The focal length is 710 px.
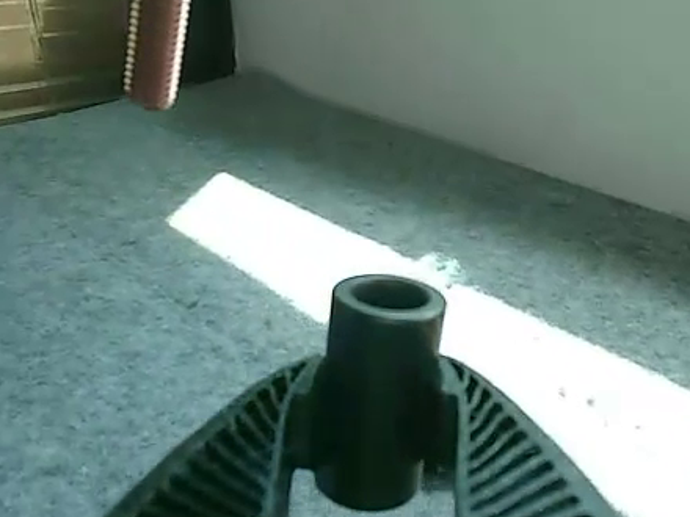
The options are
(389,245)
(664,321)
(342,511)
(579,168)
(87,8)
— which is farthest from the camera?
(87,8)

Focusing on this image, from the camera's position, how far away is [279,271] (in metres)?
0.43

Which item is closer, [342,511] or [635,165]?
[342,511]

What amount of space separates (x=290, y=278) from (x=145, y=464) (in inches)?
5.86

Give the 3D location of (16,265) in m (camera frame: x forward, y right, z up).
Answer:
(0.445, -0.195, -0.004)

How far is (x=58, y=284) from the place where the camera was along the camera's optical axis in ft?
1.39

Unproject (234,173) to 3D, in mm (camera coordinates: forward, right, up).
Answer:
(558, -85, 67)

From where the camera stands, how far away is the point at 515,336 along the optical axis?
0.37 meters

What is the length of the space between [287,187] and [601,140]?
0.23 m

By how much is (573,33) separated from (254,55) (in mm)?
387

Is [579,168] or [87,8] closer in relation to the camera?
[579,168]

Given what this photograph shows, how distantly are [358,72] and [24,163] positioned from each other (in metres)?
0.29

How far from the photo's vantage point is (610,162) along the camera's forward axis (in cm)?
50.4

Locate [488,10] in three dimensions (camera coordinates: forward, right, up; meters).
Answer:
(0.535, 0.111, 0.192)

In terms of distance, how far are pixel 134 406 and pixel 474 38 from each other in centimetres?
38.3

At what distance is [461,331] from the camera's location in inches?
14.60

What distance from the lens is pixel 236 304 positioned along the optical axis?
1.312 feet

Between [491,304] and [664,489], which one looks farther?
[491,304]

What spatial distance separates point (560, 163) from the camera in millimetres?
536

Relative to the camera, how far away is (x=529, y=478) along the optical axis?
9.3 centimetres

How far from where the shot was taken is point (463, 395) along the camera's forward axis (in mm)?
112

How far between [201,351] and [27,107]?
0.43m

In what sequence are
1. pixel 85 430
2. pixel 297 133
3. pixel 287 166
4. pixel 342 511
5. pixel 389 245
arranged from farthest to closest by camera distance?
pixel 297 133
pixel 287 166
pixel 389 245
pixel 85 430
pixel 342 511
